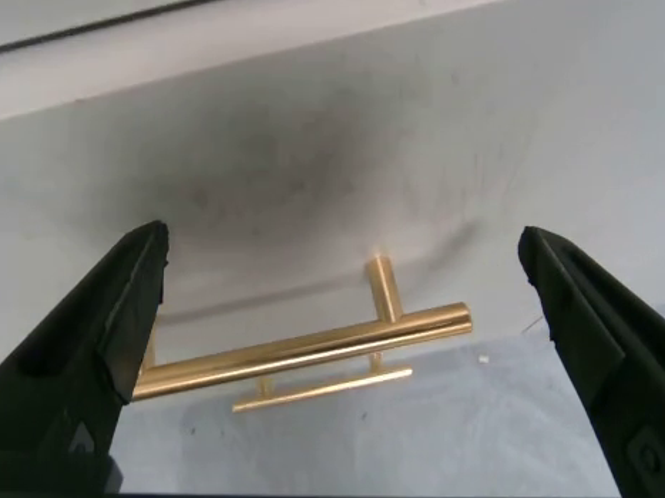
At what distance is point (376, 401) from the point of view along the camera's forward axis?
24.02 inches

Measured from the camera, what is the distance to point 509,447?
1.911 feet

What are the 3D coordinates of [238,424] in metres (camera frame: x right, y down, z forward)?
(-0.126, 0.234, 0.617)

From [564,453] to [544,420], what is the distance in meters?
0.042

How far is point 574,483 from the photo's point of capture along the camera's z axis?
22.42 inches

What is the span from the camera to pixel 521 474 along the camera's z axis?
574mm

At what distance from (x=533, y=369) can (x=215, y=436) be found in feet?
1.382

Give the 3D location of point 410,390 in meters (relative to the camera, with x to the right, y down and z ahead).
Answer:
(0.100, 0.183, 0.610)

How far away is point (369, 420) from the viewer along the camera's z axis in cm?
60.3

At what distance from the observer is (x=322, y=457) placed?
1.957ft

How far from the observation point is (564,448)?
0.579 meters

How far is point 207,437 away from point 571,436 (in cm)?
46.1

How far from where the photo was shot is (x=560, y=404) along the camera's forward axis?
59.2 centimetres

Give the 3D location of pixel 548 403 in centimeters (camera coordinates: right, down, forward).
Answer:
(26.9, 19.3, 59.4)

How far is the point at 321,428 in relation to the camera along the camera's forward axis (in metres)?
0.606
